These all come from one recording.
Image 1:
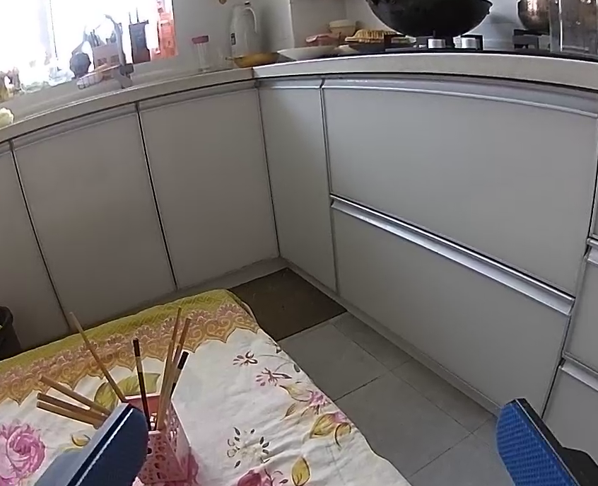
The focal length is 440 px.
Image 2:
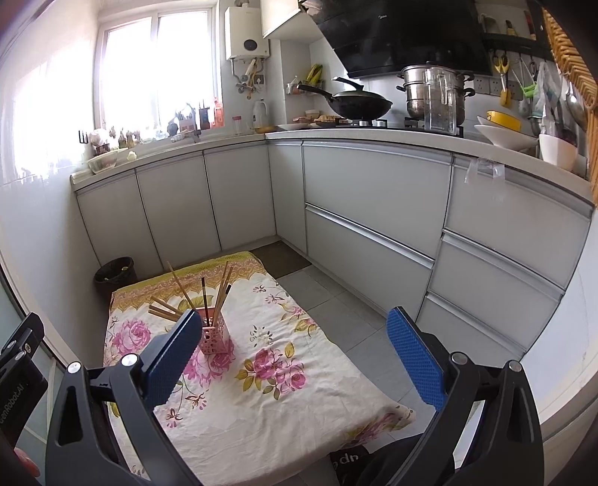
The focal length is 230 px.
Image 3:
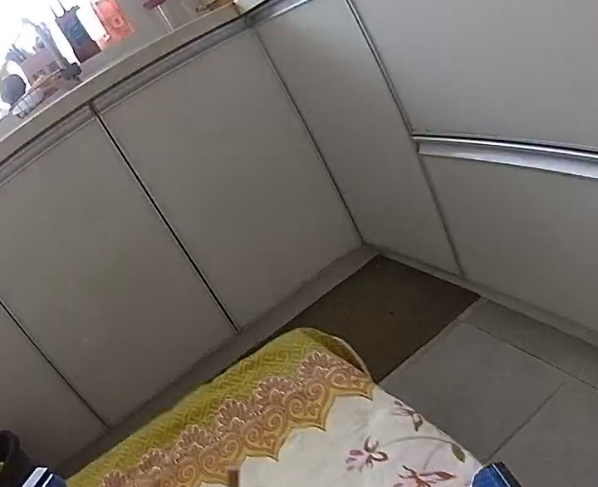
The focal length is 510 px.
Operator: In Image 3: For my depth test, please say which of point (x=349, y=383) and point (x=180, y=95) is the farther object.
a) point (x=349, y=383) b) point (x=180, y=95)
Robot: b)
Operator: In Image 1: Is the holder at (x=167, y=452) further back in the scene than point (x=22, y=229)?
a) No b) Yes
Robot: a)
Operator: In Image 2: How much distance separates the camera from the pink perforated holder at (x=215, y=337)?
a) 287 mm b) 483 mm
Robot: b)
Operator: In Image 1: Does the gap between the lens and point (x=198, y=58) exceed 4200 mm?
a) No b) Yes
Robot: a)
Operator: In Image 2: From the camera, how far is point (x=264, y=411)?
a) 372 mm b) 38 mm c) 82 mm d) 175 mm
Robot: a)
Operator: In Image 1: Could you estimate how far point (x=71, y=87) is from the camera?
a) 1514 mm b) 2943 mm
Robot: a)
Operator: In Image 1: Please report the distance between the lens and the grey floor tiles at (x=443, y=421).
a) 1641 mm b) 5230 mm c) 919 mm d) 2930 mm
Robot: c)
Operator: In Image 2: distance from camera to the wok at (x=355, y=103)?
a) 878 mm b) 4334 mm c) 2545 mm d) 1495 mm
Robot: a)
